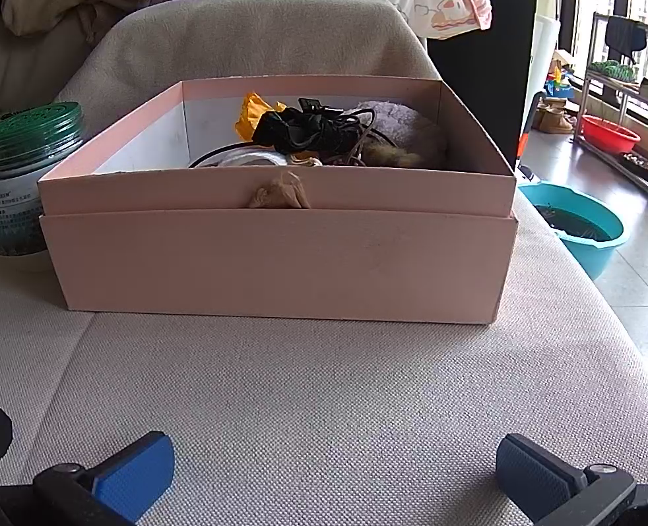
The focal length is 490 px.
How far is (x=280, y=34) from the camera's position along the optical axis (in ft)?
1.236

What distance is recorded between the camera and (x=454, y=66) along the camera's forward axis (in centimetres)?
92.1

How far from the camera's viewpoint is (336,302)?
0.204 meters

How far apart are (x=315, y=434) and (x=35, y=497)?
0.102m

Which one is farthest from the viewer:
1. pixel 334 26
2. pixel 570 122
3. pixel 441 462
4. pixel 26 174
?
pixel 570 122

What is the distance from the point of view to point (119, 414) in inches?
6.50

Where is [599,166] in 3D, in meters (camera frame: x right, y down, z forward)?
(1.317, -0.500, 2.097)

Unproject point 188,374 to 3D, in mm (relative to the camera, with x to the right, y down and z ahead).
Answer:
(-53, 42, 183)

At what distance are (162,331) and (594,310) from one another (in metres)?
0.202

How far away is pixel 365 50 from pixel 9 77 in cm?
94.7

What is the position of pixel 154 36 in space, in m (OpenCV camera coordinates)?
(-0.142, -0.195, 0.371)

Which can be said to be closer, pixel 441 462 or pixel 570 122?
pixel 441 462

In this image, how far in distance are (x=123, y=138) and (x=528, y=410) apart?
0.781ft

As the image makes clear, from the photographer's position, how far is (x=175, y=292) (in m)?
0.208

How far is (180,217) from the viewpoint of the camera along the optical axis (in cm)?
18.8

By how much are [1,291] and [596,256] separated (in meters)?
1.190

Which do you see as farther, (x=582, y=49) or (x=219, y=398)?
(x=582, y=49)

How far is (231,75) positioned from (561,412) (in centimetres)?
35.2

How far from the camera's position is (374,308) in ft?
0.672

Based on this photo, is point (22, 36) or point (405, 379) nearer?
point (405, 379)

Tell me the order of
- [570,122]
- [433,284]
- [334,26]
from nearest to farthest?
[433,284] → [334,26] → [570,122]

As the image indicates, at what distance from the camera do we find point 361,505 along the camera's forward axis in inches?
5.32

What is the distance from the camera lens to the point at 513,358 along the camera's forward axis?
0.619 feet
